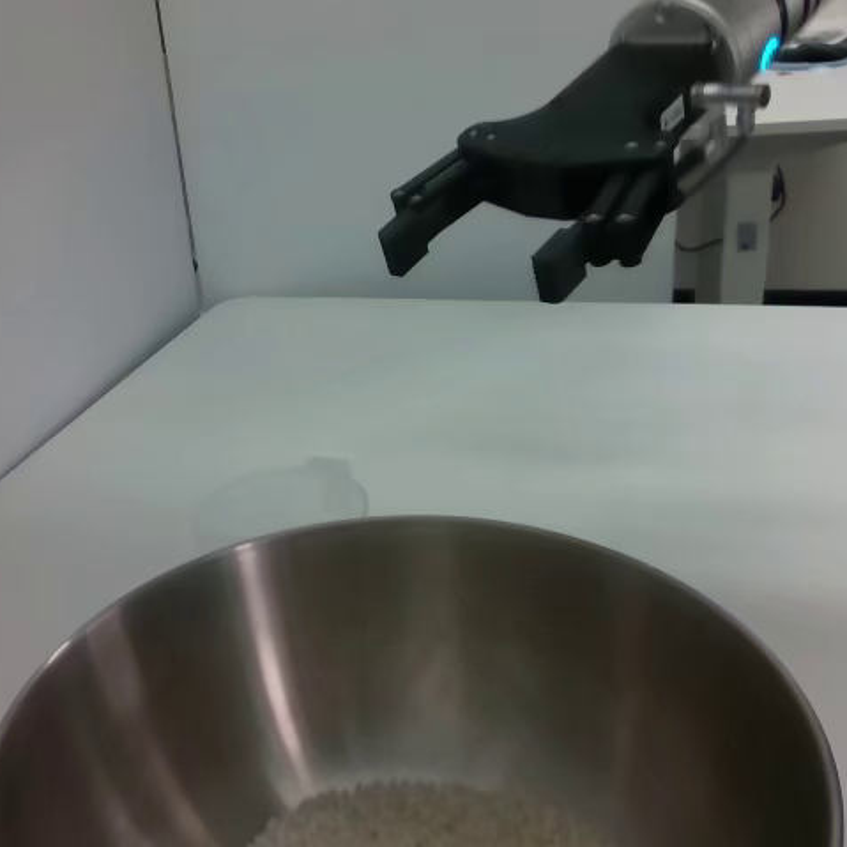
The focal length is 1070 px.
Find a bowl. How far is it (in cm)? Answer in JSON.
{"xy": [419, 655], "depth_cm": 39.3}
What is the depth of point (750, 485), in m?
0.56
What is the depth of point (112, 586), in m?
0.53
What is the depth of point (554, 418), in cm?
64.9
